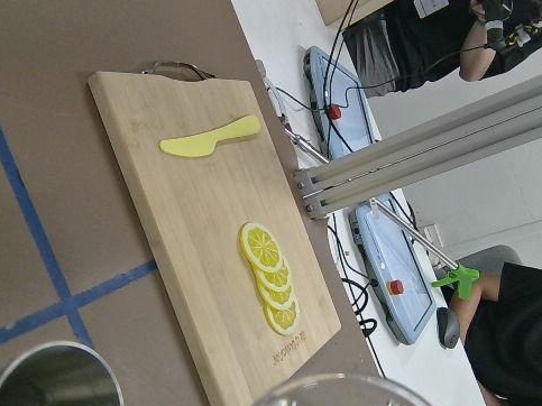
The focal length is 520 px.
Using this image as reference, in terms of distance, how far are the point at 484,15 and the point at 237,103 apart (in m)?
0.868

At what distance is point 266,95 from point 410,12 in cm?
96.4

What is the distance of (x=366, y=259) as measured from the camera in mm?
1008

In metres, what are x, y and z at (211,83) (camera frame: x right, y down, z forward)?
(-0.065, -0.131, 0.579)

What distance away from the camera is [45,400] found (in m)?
0.167

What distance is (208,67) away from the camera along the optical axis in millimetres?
616

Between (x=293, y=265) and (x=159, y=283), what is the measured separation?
189 millimetres

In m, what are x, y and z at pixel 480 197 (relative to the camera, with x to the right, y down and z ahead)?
(0.986, -0.024, 2.405)

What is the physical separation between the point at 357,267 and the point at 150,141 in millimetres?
614

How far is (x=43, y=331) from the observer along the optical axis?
1.164 ft

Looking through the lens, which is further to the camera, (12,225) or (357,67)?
(357,67)

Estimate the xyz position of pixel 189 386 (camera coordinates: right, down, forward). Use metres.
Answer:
(-0.070, 0.156, 0.439)

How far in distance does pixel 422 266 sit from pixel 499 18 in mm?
598

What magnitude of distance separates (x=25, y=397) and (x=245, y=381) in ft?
1.073

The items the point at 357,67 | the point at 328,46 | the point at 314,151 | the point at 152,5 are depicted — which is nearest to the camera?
the point at 152,5

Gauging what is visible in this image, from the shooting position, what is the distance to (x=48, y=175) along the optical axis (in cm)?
39.9

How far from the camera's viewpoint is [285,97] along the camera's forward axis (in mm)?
974

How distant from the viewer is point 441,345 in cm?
121.5

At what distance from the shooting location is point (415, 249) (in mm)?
1242

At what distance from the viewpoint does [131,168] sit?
449 mm

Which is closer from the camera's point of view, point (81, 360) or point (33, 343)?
point (81, 360)

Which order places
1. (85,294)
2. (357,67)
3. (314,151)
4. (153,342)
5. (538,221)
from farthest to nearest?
(538,221) → (357,67) → (314,151) → (153,342) → (85,294)

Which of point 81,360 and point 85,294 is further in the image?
point 85,294
